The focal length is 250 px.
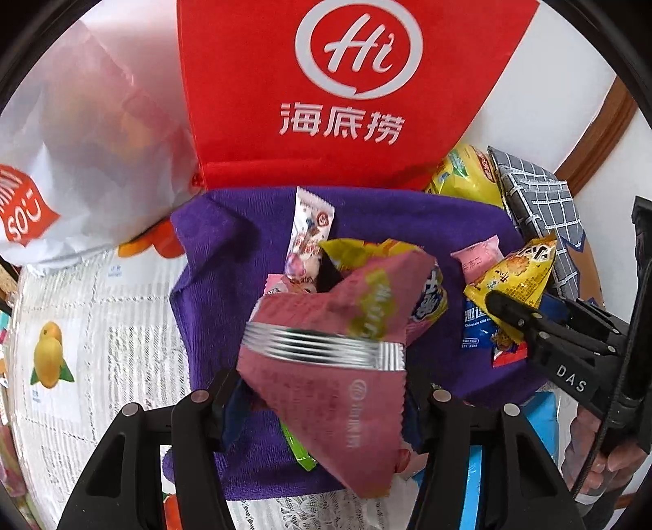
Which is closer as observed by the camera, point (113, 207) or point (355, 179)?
point (113, 207)

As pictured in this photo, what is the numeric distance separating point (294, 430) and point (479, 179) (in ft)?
1.080

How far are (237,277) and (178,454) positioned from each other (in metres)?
0.132

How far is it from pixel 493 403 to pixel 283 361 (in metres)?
0.200

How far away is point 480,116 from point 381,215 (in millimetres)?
257

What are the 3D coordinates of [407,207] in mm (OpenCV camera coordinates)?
(81, -72, 219)

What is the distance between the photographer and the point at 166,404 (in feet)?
0.449

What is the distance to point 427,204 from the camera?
0.723 ft

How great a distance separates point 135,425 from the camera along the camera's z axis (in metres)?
0.052

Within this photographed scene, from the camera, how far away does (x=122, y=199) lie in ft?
0.461

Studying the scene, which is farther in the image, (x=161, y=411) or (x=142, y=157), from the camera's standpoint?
(x=142, y=157)

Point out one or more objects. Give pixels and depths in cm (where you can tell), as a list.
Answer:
- white Miniso plastic bag (82, 155)
- purple cloth (228, 252): 16.5 cm
- pink snack packet (326, 367)

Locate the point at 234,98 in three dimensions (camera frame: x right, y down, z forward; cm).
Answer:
(-5.8, -12.3, 12.5)

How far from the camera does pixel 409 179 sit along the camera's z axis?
0.219 m

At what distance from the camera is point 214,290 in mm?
147

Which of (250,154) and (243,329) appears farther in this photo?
(250,154)

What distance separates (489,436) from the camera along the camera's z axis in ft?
0.193

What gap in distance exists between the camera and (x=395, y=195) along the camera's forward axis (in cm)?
20.8
